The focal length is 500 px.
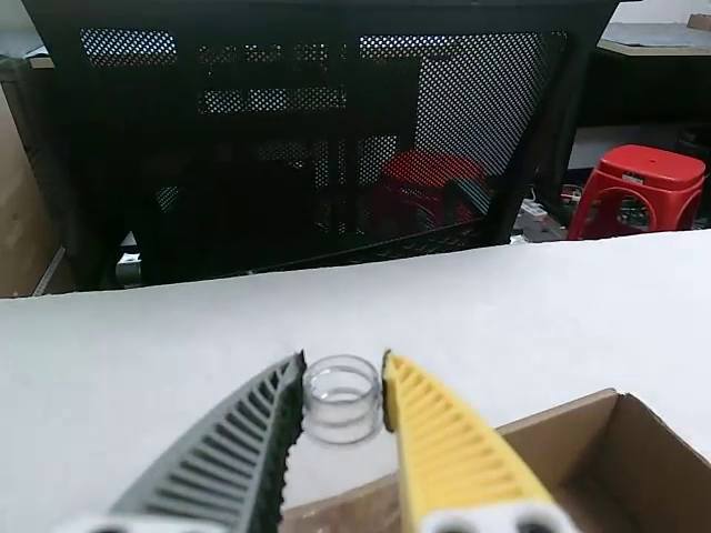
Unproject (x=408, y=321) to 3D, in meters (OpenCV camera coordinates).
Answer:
(0.041, 0.042, 0.402)

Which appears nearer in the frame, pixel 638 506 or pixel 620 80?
pixel 638 506

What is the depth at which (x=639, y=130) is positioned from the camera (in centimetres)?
205.0

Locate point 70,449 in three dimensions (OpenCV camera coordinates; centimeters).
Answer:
(-17.6, 11.0, 30.9)

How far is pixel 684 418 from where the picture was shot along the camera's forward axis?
0.293m

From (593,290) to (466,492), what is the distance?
36.1cm

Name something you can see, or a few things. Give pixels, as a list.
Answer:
- bottle [342,414]

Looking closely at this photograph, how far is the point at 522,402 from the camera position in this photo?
1.045 ft

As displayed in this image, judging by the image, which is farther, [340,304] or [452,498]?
[340,304]

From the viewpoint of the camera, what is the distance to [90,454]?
12.00 inches

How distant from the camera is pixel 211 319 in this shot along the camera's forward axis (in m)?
0.415

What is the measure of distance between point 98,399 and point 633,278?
0.415 m

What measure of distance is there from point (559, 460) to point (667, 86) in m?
2.182

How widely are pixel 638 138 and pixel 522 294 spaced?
202.3cm

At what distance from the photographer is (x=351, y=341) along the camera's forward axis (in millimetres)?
386

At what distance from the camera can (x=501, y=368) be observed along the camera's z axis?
345mm

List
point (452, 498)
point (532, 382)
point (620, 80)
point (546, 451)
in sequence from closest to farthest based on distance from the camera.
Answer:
1. point (452, 498)
2. point (546, 451)
3. point (532, 382)
4. point (620, 80)

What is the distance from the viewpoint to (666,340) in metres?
0.347
